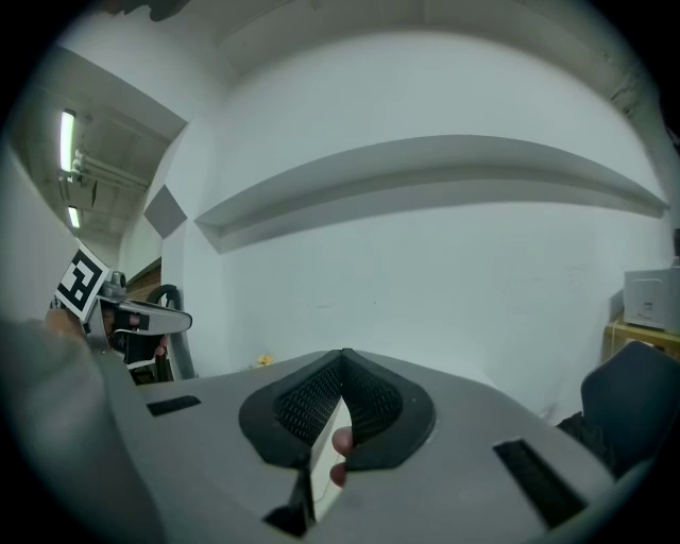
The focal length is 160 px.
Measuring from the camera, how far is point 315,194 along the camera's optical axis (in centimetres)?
57.4

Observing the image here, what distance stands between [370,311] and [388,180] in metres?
0.452

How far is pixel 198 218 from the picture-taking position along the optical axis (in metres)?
0.573

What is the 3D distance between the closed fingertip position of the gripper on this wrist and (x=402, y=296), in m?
0.416

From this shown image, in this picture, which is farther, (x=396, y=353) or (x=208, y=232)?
(x=208, y=232)

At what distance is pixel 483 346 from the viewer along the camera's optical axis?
387 millimetres

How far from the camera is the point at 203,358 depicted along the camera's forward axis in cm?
55.7

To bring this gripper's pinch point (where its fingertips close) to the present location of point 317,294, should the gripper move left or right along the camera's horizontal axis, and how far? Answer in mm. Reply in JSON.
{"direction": "left", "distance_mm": 79}

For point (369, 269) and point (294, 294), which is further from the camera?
point (294, 294)

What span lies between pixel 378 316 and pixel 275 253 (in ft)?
1.479

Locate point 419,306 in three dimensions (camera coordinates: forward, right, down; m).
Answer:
(0.458, 0.237, 0.109)

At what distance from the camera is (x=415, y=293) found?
46.3cm

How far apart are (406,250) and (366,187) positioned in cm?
26.0

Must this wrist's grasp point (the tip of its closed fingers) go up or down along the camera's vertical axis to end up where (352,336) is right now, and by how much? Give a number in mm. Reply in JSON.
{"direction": "down", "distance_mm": 164}

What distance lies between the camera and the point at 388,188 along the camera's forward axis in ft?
1.646

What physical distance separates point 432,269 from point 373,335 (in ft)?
0.914

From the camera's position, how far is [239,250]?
67.1cm

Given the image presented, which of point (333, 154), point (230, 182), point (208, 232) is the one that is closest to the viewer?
point (333, 154)

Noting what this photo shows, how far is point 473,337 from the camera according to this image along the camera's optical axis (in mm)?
401

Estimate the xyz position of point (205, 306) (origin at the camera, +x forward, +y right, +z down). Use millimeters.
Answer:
(615, -642, 168)

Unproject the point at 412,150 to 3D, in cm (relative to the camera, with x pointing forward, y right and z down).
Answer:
(38.3, 20.8, -35.4)

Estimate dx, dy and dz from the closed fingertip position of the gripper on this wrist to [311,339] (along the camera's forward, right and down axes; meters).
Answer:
(0.441, -0.101, 0.194)

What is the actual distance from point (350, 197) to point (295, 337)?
0.550 m

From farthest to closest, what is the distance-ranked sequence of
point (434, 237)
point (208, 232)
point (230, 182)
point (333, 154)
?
point (208, 232) > point (230, 182) > point (434, 237) > point (333, 154)

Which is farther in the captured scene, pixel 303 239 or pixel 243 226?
pixel 243 226

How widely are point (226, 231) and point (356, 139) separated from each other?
2.398 feet

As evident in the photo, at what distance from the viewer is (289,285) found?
1.915ft
